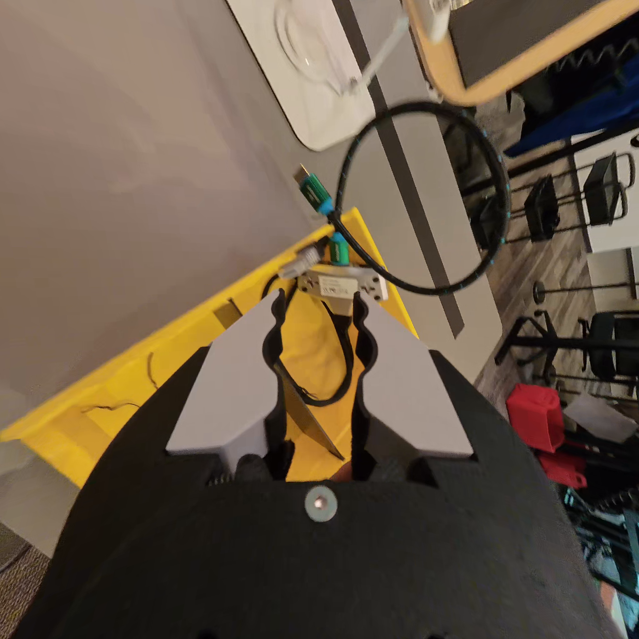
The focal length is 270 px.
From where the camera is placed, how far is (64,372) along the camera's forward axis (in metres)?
0.213

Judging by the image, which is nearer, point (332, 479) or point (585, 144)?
point (332, 479)

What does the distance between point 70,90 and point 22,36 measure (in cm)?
3.9

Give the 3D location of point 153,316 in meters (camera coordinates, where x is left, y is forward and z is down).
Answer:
(0.153, 0.248, -0.003)

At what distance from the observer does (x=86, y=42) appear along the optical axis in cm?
22.4

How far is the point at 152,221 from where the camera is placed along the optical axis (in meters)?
0.248

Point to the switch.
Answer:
(340, 285)

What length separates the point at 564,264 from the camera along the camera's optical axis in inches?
125.86

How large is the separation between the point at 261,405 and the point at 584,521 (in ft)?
14.165

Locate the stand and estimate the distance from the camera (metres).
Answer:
(321, 79), 0.351 metres

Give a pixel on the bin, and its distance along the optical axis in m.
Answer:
[114, 387], 0.228 m

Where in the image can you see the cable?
(498, 193)

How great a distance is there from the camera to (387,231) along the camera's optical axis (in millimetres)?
431

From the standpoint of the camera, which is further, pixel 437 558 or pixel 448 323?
pixel 448 323

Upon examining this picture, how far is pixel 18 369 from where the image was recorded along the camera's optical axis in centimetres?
19.9

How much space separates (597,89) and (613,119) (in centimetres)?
25.6

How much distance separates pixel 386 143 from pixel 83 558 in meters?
0.526

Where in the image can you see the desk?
[393, 220]

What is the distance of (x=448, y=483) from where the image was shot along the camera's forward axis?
0.186ft

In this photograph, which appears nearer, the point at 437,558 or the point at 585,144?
the point at 437,558

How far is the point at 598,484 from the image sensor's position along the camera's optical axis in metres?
2.311

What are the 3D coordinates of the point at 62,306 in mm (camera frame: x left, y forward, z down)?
(204, 213, -11)
